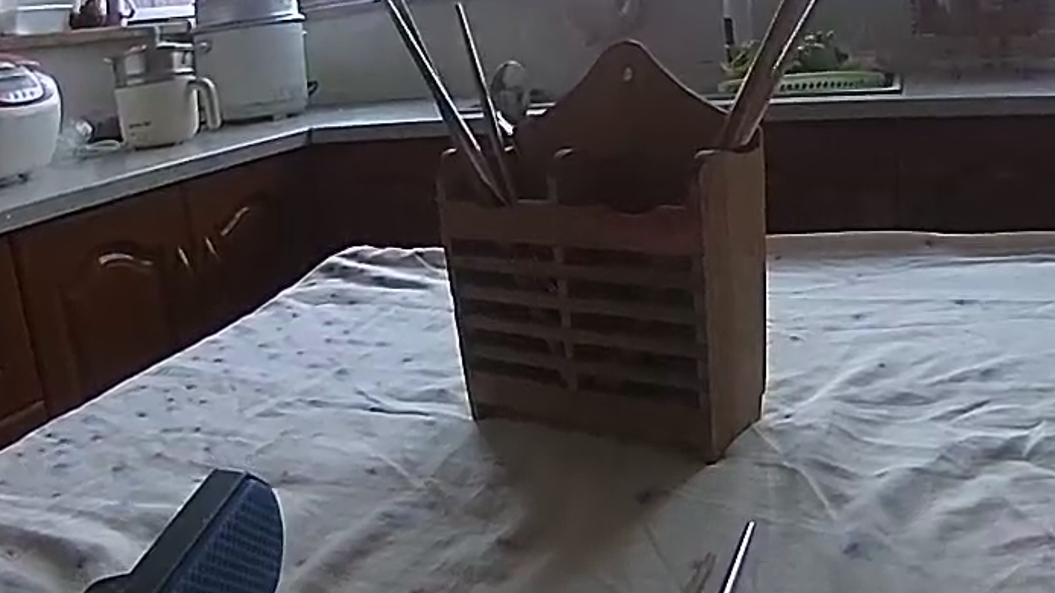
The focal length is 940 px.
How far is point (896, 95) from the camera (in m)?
1.437
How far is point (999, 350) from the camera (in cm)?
50.0
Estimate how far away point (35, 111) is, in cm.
121.4
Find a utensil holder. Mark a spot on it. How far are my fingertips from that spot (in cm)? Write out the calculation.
Where the fingertips would meet: pixel (672, 464), depth ≈ 12.9 cm
Utensil holder: pixel (598, 318), depth ≈ 42.1 cm
Ahead = object depth - fingertip depth = 42.1 - 12.9 = 29.2 cm
Right of the fingertips ≈ -3.1 cm
Down from the fingertips ≈ 1.4 cm
Straight-line distance = √(ahead² + right² + down²) = √(29.2² + (-3.1)² + 1.4²) = 29.4 cm
